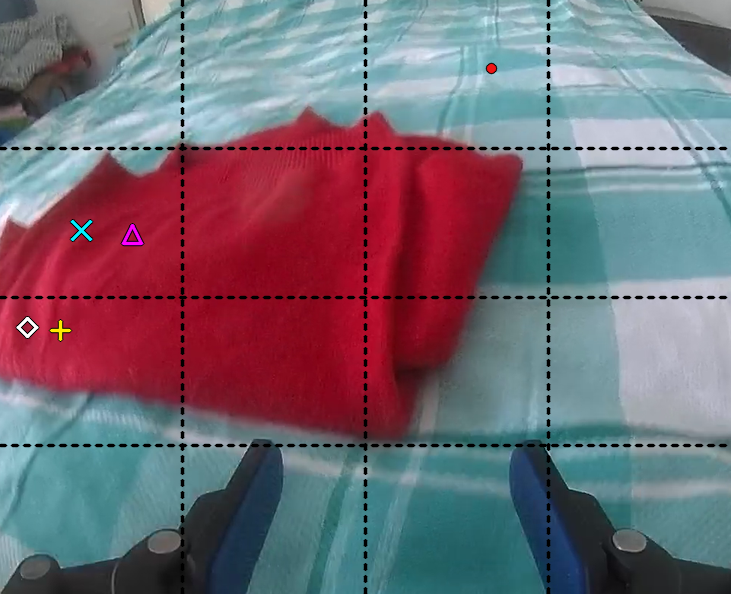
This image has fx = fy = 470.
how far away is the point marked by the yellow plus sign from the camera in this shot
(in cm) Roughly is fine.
24 cm.
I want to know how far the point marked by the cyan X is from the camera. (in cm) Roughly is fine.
33 cm.
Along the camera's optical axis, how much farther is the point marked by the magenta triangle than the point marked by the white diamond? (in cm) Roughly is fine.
4 cm.
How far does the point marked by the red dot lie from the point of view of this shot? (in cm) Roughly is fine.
44 cm.
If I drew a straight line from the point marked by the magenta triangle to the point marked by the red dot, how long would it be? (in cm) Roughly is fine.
38 cm.
